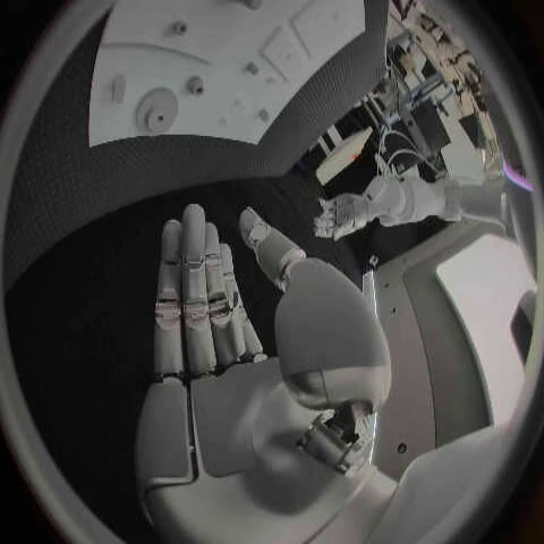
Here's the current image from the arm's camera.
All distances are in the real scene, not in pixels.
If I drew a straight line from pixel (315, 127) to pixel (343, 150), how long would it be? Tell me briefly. Straight line: 93.7 cm.
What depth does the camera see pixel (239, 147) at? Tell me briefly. 35.5 cm, roughly.
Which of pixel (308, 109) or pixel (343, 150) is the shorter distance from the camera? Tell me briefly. It's pixel (308, 109).
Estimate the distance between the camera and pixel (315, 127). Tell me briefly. I'd estimate 50.0 cm.
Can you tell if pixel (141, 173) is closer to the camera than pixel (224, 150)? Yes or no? Yes
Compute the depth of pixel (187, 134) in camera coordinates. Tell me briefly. The camera is 20.7 cm from pixel (187, 134).
